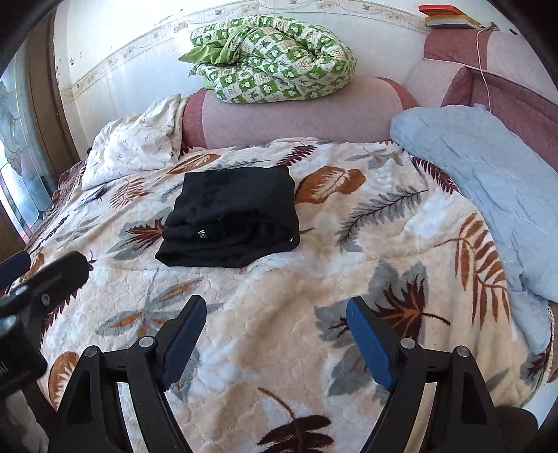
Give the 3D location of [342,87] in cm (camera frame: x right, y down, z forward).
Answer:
(19.3, -44.0, 48.0)

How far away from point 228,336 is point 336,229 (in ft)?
0.611

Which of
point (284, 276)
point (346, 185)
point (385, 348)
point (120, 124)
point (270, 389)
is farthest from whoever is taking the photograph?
point (120, 124)

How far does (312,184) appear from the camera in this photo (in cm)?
36.3

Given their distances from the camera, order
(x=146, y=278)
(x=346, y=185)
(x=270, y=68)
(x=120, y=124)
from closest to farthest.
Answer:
(x=146, y=278) → (x=346, y=185) → (x=270, y=68) → (x=120, y=124)

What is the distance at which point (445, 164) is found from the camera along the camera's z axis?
11.69 inches

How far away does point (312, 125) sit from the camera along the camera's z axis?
1.789ft

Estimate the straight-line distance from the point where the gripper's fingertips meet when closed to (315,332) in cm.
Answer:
7.6

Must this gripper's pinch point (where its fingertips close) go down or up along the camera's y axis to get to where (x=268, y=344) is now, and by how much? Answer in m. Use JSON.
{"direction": "down", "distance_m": 0.054}

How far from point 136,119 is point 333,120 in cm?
70.5

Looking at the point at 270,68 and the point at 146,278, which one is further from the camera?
the point at 270,68

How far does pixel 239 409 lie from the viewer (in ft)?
0.425

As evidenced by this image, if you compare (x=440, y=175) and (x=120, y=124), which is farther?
(x=120, y=124)

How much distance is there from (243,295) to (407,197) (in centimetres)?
31.4

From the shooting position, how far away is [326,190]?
0.348 m

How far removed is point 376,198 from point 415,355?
314mm

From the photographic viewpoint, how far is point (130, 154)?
496 millimetres

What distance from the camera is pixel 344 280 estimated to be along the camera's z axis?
0.217 metres

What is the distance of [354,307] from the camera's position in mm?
101

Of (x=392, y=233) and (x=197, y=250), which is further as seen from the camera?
(x=392, y=233)

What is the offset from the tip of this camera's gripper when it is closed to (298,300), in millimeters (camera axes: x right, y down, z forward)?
(21, 21, 72)

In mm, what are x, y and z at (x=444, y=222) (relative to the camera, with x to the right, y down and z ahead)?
(226, -24, 220)

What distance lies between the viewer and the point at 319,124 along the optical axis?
0.540 m

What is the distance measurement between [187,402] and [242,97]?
63.7 cm

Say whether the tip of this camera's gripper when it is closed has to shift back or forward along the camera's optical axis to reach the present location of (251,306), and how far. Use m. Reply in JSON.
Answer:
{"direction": "forward", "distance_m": 0.061}

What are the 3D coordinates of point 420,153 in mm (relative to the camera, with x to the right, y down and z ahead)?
(326, -196, 375)

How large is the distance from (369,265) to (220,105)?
23.28 inches
